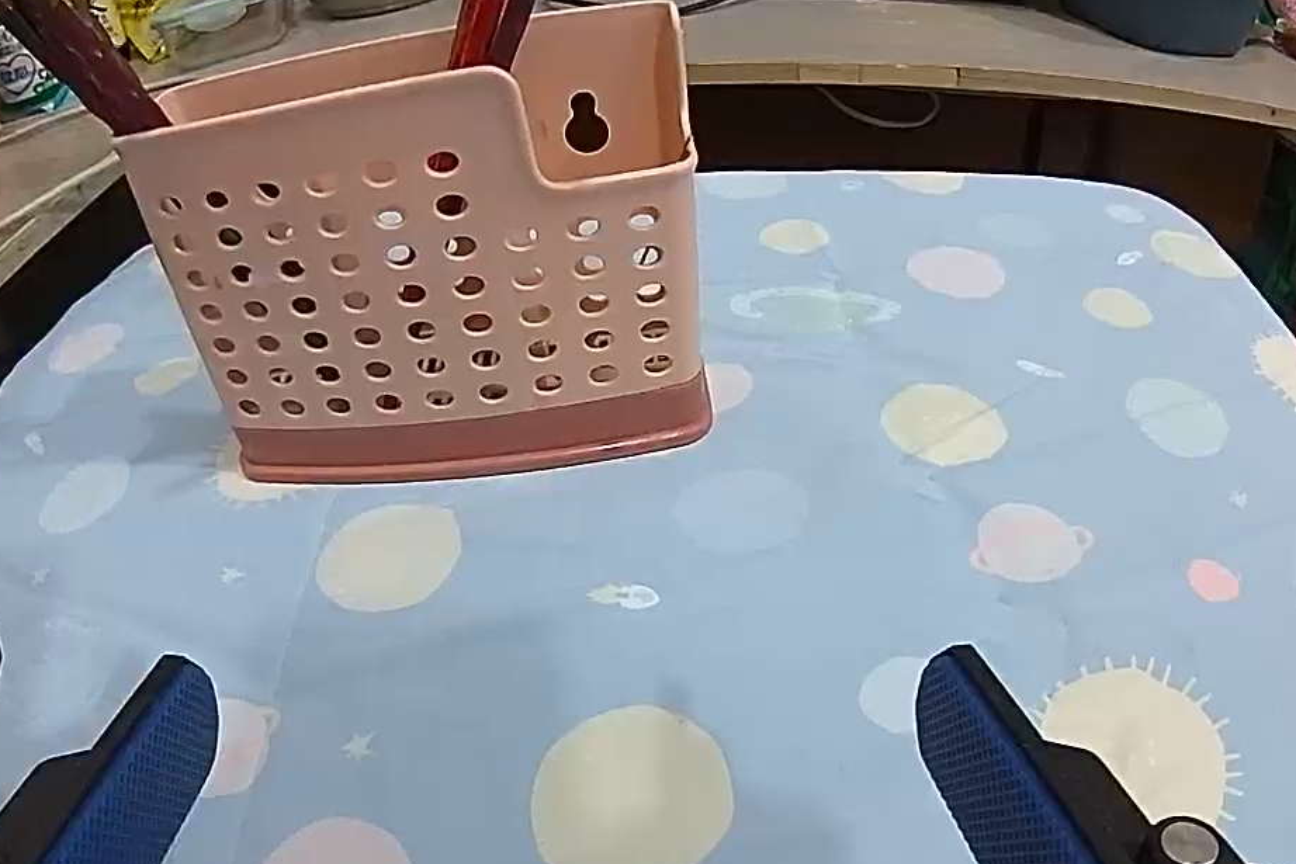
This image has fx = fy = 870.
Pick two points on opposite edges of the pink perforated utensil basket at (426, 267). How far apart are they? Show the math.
Actual size ≈ 16.1 cm
Opposite edges: (391, 38), (457, 476)
Apparent size = √((457 - 391)² + (476 - 38)²) = 443 px
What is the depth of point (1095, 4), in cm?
60.6
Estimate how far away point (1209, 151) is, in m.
0.623
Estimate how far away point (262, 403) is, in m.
0.312
